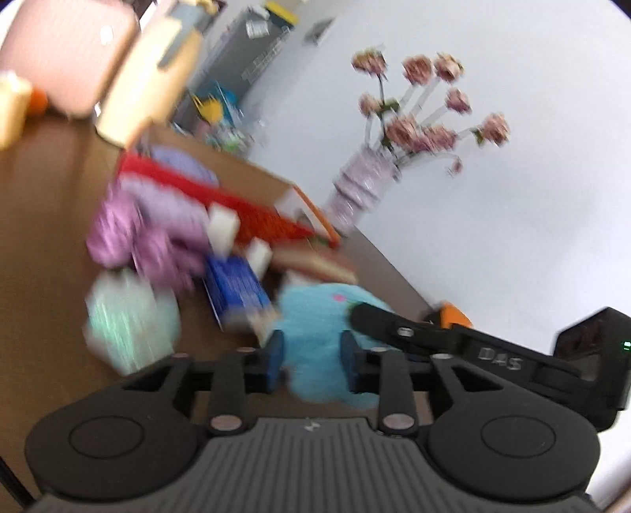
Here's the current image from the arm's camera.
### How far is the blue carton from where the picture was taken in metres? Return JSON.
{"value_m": 0.270}

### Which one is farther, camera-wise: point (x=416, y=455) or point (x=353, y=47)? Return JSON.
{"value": "point (x=353, y=47)"}

